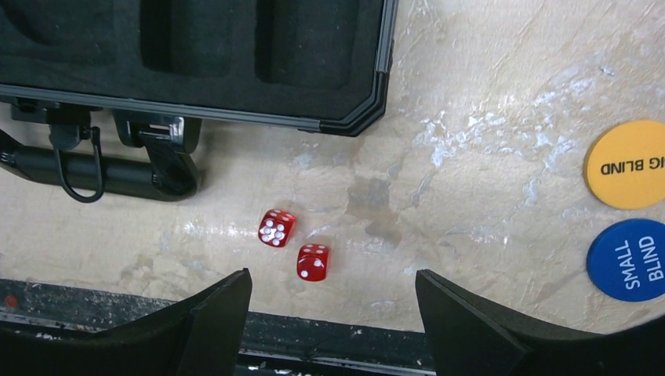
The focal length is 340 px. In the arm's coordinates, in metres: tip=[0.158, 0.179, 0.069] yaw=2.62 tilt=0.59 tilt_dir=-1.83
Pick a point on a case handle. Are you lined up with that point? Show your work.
Case handle: at (129, 178)
Spot straight below the gripper: (351, 234)
Offset right in the picture ≈ -0.125 m
Offset up in the picture ≈ 0.035 m
Picture right, in the arm's axes = (cos(yaw), sin(yaw)) = (cos(2.62), sin(2.62)) = (-0.867, 0.498)
Picture up, in the arm's axes = (-sin(yaw), cos(yaw)) = (-0.498, -0.867)
Move = offset right × picture right + offset up × picture up = -0.125 × (-0.867, 0.498) + 0.035 × (-0.498, -0.867) = (0.091, -0.093) m
New position = tip + move = (0.158, 0.179) + (0.091, -0.093) = (0.249, 0.086) m
Distance to move = √(0.091² + (-0.093)²) = 0.130 m
Lined up (within 0.02 m)? 0.130 ≥ 0.02, so no
